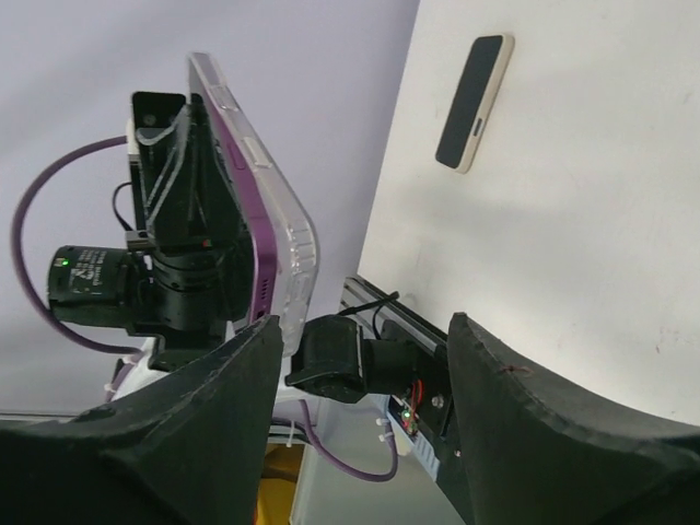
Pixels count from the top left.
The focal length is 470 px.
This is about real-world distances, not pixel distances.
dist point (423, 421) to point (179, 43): 24.6 in
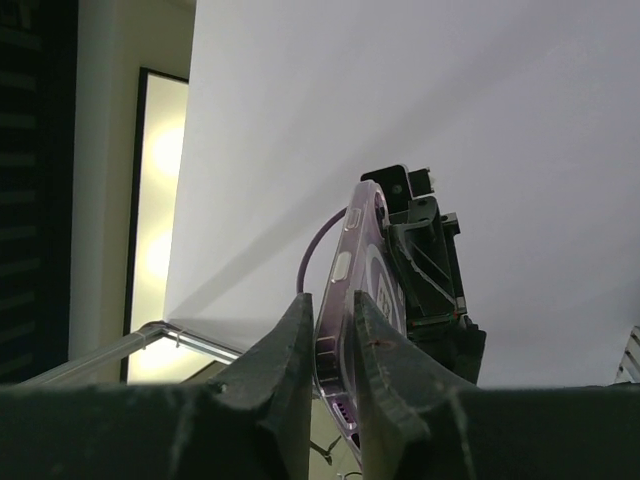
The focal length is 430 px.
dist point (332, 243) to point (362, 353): 30.0 in
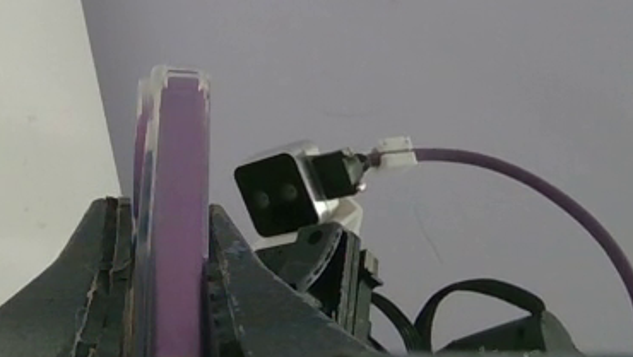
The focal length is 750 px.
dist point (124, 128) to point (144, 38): 4.2 in
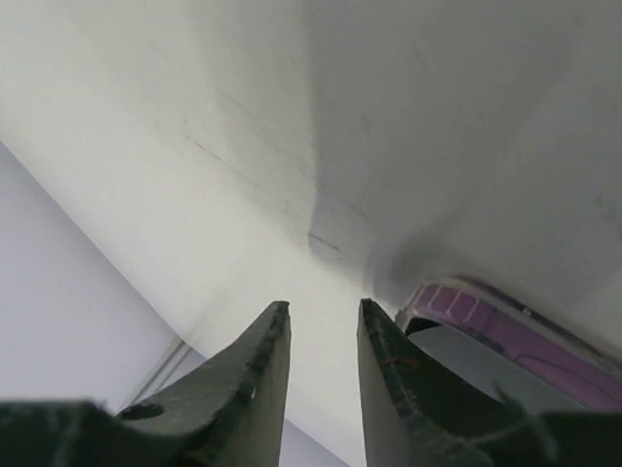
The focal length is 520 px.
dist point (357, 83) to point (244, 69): 1.1 in
